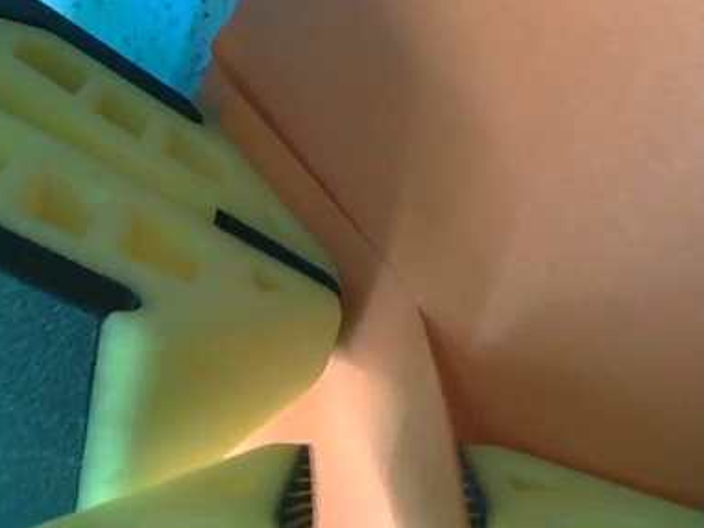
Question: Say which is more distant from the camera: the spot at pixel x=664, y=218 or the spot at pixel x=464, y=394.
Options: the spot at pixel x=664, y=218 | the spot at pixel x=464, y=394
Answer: the spot at pixel x=464, y=394

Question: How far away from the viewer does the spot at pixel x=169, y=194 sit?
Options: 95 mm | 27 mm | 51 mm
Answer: 95 mm

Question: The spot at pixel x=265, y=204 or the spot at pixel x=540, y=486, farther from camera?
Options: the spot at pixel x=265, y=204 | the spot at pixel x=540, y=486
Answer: the spot at pixel x=265, y=204

